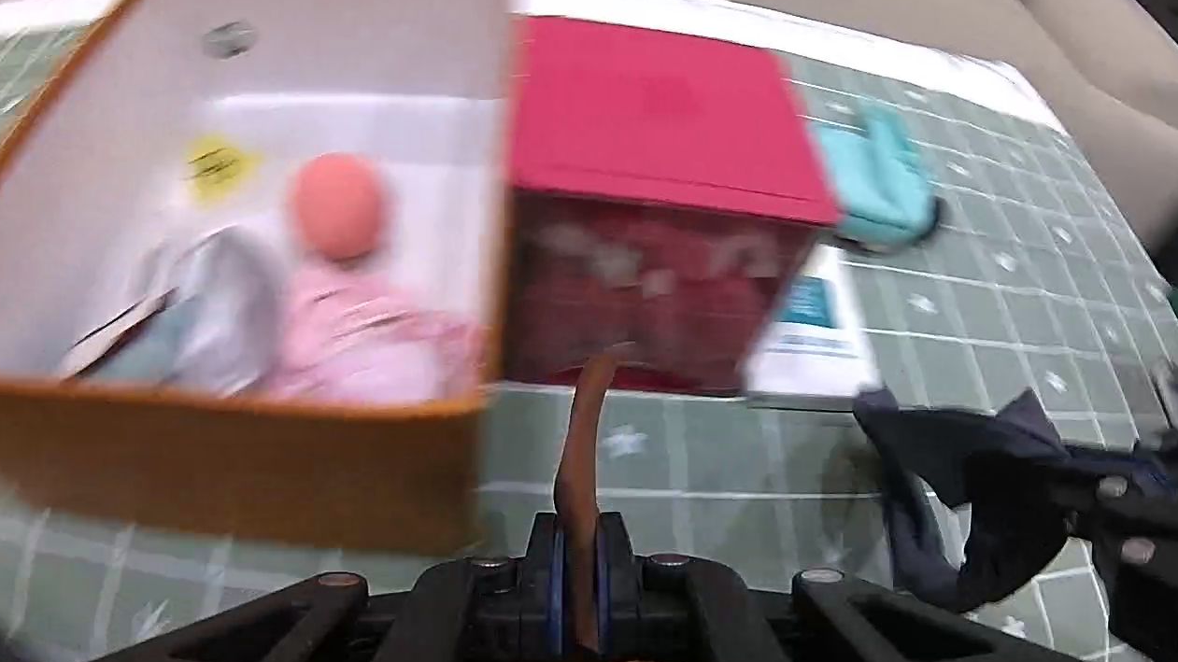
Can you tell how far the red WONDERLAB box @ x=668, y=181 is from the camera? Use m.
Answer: The distance between the lens and the red WONDERLAB box @ x=668, y=181 is 0.22 m.
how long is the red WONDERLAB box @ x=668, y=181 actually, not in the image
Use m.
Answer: The object referred to as the red WONDERLAB box @ x=668, y=181 is roughly 0.15 m long.
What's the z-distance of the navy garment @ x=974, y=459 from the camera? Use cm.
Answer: The camera is separated from the navy garment @ x=974, y=459 by 19 cm.
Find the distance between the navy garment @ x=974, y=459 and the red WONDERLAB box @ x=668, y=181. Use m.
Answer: The navy garment @ x=974, y=459 and the red WONDERLAB box @ x=668, y=181 are 0.13 m apart.
